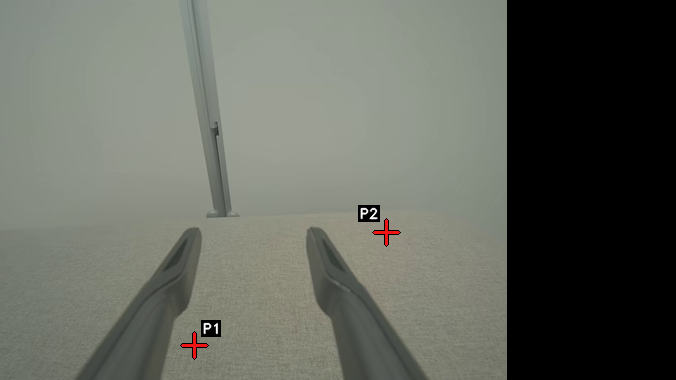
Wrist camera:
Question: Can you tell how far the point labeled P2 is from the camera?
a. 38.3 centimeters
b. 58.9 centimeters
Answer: a

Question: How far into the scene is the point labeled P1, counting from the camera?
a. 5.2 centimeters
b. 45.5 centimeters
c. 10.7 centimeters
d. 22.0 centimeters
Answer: d

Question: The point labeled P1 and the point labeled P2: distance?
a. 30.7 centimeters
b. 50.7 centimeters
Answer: a

